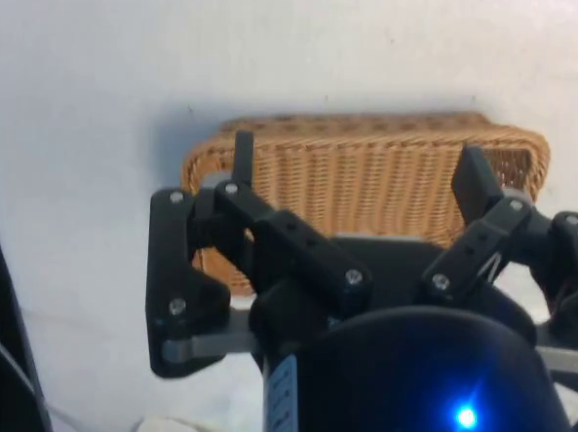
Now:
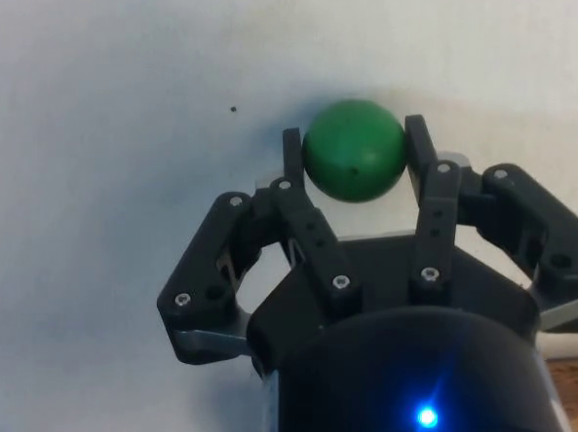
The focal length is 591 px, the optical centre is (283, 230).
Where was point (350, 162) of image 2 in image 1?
out of view
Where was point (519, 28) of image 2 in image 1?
out of view
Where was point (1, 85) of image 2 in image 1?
out of view
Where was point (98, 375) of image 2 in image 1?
[66, 113]
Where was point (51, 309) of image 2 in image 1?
[29, 43]
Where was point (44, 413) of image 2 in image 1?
[19, 150]
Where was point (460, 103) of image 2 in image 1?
out of view
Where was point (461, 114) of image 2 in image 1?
out of view
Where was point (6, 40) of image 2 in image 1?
out of view
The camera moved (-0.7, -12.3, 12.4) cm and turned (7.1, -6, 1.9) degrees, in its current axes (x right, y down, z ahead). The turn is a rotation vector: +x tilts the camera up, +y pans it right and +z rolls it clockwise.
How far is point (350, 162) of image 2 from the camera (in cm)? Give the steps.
In image 1: out of view, so can't triangulate
Depth by eye ≈ 21.5 cm
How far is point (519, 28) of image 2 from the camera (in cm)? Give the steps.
In image 1: out of view, so can't triangulate
Depth by eye ≈ 25.1 cm
